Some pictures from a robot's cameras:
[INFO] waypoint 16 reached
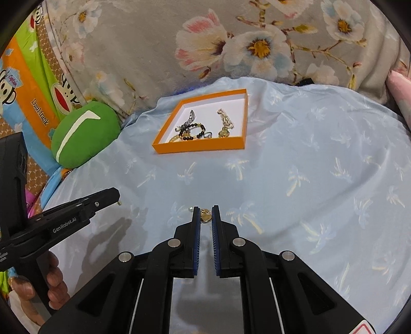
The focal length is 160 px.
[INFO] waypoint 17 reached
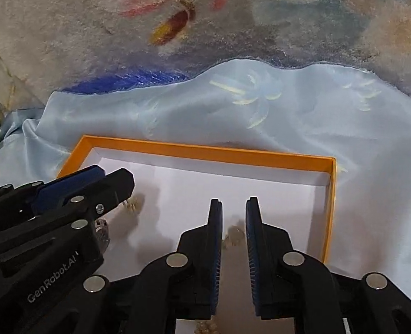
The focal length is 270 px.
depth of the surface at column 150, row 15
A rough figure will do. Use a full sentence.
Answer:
The camera depth at the surface at column 150, row 15 is 192 mm.
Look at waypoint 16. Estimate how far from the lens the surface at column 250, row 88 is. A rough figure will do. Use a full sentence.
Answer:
The surface at column 250, row 88 is at a depth of 395 mm.
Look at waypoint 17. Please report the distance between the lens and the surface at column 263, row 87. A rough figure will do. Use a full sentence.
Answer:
Relative to the camera, the surface at column 263, row 87 sits at a depth of 169 mm.
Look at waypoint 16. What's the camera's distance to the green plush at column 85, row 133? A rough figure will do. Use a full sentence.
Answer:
From the look of it, the green plush at column 85, row 133 is 492 mm from the camera.
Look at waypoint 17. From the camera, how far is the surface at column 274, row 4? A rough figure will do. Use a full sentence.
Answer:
The range from the camera to the surface at column 274, row 4 is 161 mm.
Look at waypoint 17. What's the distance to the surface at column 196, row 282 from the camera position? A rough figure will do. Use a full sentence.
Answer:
The camera depth at the surface at column 196, row 282 is 77 mm.
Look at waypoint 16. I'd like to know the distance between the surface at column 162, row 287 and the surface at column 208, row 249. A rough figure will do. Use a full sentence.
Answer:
Going straight from the surface at column 162, row 287 to the surface at column 208, row 249 covers 131 mm.
